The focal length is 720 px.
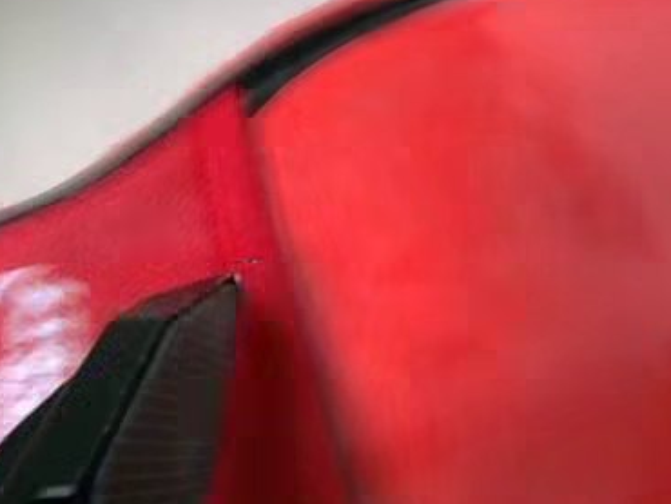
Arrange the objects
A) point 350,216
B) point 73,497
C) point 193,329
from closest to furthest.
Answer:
point 73,497, point 193,329, point 350,216

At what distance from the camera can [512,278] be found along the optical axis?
10.8 centimetres

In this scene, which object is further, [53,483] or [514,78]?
[514,78]

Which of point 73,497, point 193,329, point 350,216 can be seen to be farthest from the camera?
point 350,216

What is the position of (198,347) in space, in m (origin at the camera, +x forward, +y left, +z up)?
(0.084, 0.015, -0.011)

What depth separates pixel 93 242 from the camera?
0.390ft

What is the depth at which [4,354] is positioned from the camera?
113 mm

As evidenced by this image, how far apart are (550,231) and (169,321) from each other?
6.3 centimetres

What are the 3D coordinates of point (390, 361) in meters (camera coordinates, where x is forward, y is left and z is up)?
(0.105, -0.008, -0.016)

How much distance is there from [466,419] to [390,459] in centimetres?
1.2

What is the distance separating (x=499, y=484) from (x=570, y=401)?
0.015 metres

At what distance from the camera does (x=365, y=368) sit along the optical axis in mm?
105

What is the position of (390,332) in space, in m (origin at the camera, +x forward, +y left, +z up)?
(0.107, -0.008, -0.012)

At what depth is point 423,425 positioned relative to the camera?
3.90 inches

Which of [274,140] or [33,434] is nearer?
[33,434]

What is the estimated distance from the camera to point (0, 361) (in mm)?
113

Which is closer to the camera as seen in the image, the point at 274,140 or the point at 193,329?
the point at 193,329

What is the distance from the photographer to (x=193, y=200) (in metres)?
0.119

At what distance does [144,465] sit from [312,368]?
39 mm

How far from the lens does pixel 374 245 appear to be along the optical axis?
114 millimetres

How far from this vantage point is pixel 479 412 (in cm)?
9.9

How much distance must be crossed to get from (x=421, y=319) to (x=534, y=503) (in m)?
0.031
